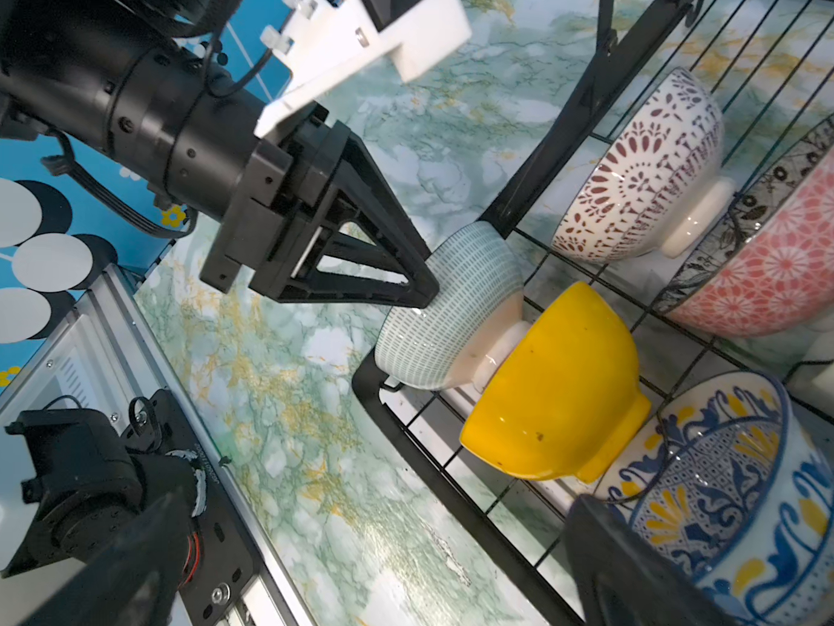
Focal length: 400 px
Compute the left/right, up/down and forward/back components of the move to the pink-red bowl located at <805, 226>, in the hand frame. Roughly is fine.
right by 179 mm, up by 34 mm, forward by 98 mm
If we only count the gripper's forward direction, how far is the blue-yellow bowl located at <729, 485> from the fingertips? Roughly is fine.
roughly 79 mm
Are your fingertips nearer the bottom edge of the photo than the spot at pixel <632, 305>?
yes
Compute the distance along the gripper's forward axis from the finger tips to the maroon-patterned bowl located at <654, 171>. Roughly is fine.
roughly 143 mm
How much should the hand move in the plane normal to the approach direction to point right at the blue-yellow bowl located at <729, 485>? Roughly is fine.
right by 181 mm, down by 86 mm
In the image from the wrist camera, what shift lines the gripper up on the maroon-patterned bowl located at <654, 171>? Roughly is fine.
right by 142 mm, up by 45 mm
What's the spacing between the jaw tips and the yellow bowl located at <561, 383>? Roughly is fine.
roughly 132 mm
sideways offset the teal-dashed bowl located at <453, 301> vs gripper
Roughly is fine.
right by 47 mm
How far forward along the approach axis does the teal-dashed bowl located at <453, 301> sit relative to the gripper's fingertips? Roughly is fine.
roughly 132 mm
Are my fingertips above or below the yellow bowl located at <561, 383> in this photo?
below
